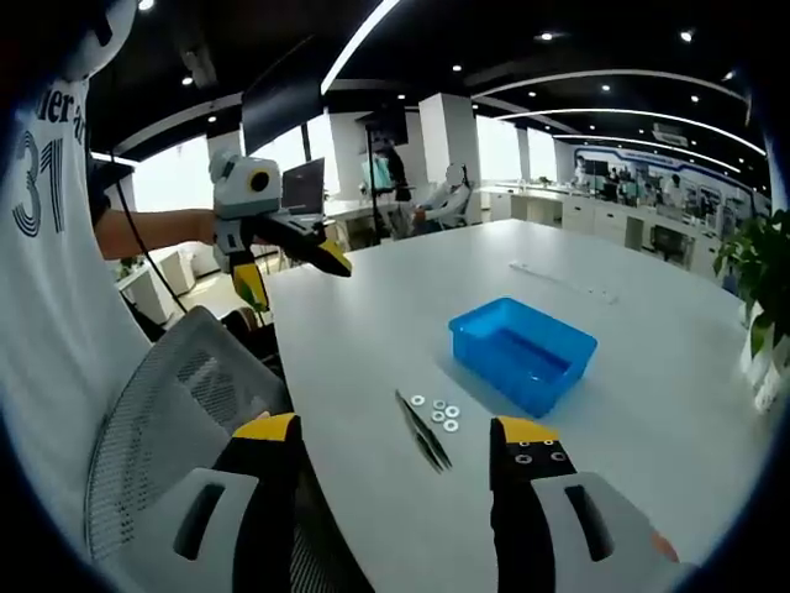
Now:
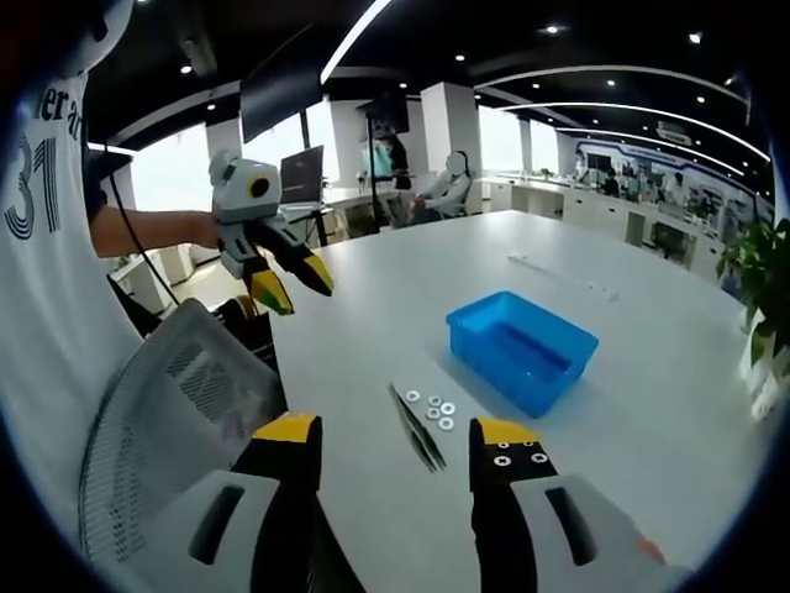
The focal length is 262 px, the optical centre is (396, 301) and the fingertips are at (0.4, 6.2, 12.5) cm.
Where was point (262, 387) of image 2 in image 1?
[269, 393]
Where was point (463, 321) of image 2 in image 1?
[465, 327]
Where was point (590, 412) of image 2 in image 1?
[593, 410]
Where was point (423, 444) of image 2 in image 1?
[429, 445]
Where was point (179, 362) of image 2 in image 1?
[189, 367]
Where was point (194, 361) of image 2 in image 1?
[203, 366]
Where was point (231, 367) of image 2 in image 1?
[239, 374]
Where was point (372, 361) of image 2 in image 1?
[376, 368]
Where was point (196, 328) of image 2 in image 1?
[204, 334]
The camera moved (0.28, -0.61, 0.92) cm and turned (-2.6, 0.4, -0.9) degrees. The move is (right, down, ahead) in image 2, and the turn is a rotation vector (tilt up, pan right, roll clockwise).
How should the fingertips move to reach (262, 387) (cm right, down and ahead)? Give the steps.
Same point in image 1: (269, 393)
Lens distortion: too large to triangulate
Depth by eye ~ 29.6 cm
Right of the camera ~ -17.5 cm
Down from the camera ~ 11.1 cm
From the fingertips = (right, down, depth) - fingertips = (-17.5, 11.1, 29.6) - (0.4, 6.2, 12.5) = (-17.9, 4.9, 17.1) cm
Is that point where the fingertips would close? no
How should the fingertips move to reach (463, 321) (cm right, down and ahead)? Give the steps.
Same point in image 1: (465, 327)
Lens distortion: small
Corrected for the turn = (465, 327) rotated by (2.6, -0.4, 0.9) degrees = (462, 316)
Shift in y = 316 - 321 = -5 px, too small to triangulate
Depth by eye ~ 33.9 cm
Right of the camera = (x - centre x) * depth / focal length = (463 - 396) * 33.9 / 262 = 8.7 cm
Down from the camera = (y - centre y) * depth / focal length = (321 - 301) * 33.9 / 262 = 2.6 cm
From the fingertips = (right, down, depth) - fingertips = (8.7, 2.6, 33.9) - (0.4, 6.2, 12.5) = (8.3, -3.6, 21.4) cm
Is that point where the fingertips would close? no
